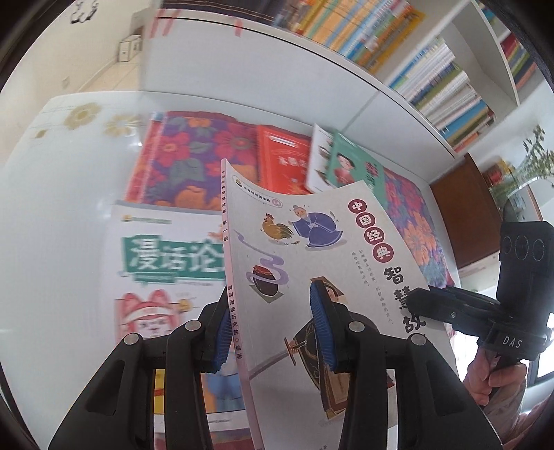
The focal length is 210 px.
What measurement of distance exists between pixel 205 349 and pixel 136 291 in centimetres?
13.1

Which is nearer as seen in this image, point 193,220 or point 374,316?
point 374,316

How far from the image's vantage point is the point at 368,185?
0.421 meters

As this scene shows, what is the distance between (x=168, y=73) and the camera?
0.290 m

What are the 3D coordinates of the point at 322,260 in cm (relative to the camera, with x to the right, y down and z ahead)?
(3.6, 2.2, 15.5)

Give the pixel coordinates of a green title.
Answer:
(166, 263)

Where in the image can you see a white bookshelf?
[443,90]

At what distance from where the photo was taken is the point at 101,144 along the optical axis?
0.234 m

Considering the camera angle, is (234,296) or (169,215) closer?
(234,296)

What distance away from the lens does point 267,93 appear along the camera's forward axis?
15.00 inches

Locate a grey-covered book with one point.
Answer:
(312, 242)

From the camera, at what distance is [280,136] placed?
36.3cm

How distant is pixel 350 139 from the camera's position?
0.517 metres

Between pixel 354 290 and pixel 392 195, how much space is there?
0.415 meters

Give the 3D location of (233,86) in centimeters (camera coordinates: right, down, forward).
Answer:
(-8.5, -29.1, 35.3)

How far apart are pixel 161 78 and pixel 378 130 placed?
0.539 m

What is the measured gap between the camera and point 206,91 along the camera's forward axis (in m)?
0.354

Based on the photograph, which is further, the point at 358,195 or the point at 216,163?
the point at 216,163

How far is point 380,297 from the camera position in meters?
0.142

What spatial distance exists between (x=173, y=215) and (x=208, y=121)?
21.6 centimetres
